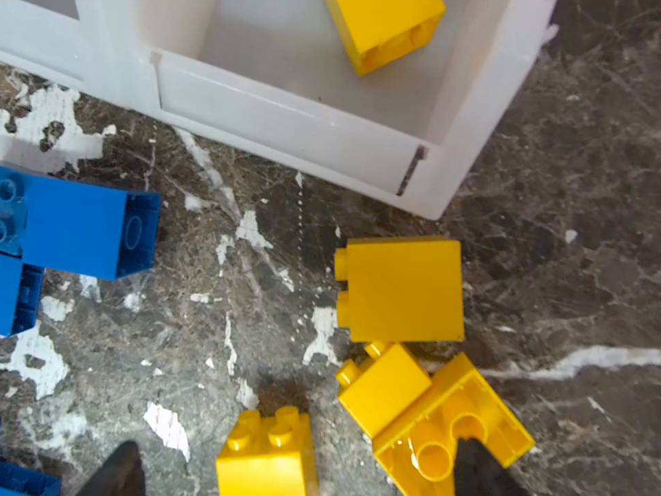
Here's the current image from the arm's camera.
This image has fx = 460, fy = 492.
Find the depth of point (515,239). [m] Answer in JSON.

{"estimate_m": 0.191}

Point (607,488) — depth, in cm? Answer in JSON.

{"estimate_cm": 19.8}

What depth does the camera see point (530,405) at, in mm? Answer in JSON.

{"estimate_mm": 197}

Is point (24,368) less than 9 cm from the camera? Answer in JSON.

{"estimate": false}

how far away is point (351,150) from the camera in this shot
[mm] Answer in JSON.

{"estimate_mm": 152}

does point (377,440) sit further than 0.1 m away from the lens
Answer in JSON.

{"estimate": true}

